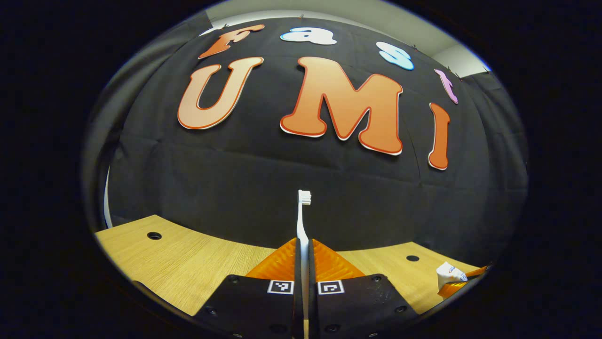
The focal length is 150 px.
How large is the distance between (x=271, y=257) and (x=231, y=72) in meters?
0.586

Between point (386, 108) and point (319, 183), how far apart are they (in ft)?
1.147

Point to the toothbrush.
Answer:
(300, 222)

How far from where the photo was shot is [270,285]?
0.185ft

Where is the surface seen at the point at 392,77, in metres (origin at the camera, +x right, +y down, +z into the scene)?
(0.373, -0.436, 0.409)

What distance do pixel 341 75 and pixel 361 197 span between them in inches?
17.66

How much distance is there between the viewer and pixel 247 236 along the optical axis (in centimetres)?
41.0

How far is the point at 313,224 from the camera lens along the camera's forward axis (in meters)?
0.412

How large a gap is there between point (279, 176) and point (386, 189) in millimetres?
330

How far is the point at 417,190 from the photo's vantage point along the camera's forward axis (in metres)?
0.410

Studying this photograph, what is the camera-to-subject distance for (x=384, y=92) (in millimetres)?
389

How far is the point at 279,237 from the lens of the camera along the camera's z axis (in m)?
0.413

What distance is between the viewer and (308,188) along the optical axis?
402 mm

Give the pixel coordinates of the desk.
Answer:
[188, 263]

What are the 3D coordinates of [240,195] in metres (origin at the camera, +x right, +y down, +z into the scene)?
(-0.170, 0.075, 0.397)

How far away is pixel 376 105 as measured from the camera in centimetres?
38.3
